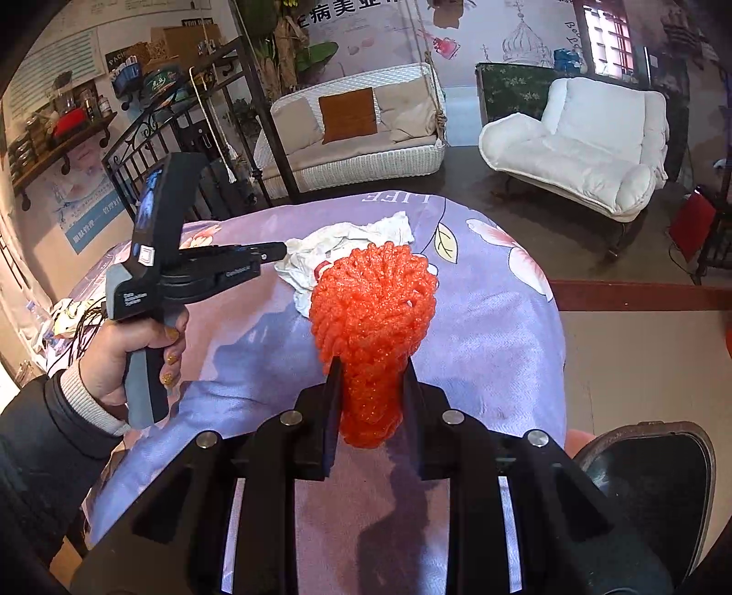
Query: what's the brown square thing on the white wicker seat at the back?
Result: It's a brown cushion.
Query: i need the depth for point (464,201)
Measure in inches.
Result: 51.4 inches
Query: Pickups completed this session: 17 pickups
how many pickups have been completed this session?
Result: 17 pickups have been completed this session.
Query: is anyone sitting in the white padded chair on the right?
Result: No, the white padded chair is empty.
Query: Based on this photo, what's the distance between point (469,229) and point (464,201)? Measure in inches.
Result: 45.0 inches
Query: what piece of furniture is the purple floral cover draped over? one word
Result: Table
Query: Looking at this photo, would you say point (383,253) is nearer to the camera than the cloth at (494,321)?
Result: yes
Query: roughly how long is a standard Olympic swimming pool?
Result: An Olympic swimming pool is 50 metres long.
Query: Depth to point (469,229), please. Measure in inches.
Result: 11.8 inches
